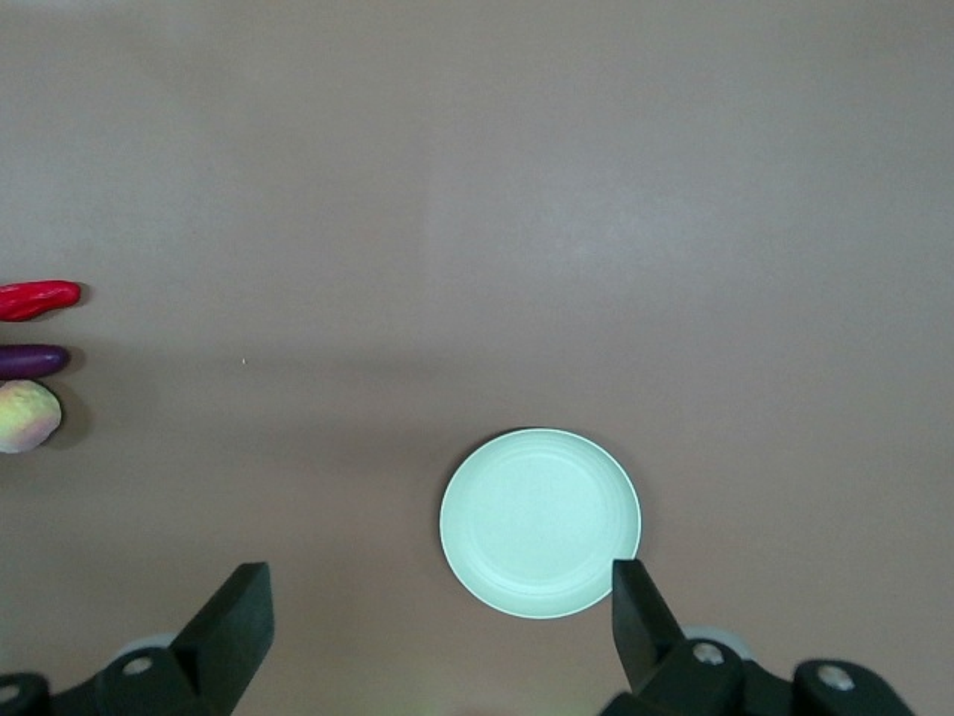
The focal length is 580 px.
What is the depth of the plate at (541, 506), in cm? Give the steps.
True size: about 22.2 cm
Opposite edges: (484, 602), (592, 443)
Size in pixels = sqrt((592 - 484)^2 + (602 - 443)^2) = 192 px
Depth = focal length * true size / size in pixels = 580 * 22.2 / 192 = 67.1 cm
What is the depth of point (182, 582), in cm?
70.0
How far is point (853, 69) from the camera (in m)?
0.583
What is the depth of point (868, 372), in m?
0.627
